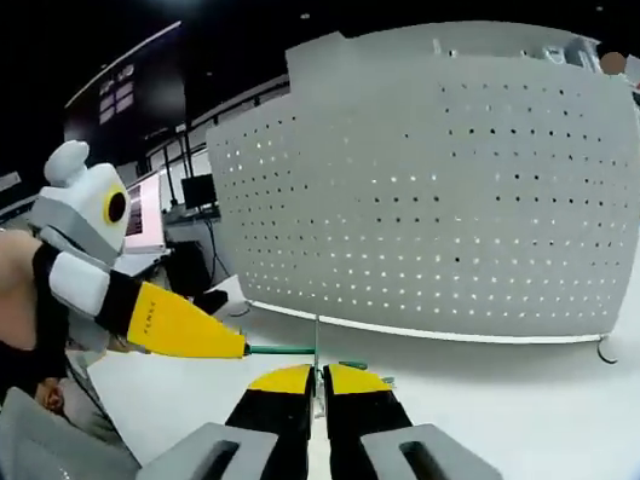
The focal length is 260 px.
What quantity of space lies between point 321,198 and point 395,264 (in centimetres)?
13.8

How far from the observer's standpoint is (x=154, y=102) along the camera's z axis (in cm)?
49.6

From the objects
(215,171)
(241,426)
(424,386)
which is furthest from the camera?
(215,171)

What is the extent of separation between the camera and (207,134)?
44.2 centimetres

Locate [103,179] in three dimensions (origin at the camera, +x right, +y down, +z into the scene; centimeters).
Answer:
(-14.4, -4.1, 12.1)

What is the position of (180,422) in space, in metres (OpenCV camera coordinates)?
(-0.180, 0.237, 0.232)

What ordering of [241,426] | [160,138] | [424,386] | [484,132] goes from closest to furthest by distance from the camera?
[241,426] < [484,132] < [424,386] < [160,138]

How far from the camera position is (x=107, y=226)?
0.132 meters

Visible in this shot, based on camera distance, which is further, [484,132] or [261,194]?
[261,194]

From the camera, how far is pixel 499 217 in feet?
0.809

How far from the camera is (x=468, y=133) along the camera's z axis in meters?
0.235

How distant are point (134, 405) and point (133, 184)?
719 millimetres

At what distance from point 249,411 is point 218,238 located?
8.394 feet

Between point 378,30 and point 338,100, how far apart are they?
294.7cm

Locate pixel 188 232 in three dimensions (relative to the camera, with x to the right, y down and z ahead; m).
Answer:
(-1.447, -0.085, 2.550)

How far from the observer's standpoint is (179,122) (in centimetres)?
51.4

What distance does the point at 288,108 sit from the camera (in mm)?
337

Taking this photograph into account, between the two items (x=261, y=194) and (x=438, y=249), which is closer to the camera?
(x=438, y=249)

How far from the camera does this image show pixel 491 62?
18.7 centimetres

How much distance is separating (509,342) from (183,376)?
0.500 meters

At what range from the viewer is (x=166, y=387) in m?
0.295

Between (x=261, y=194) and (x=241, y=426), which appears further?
(x=261, y=194)

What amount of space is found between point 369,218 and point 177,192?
5.518 m
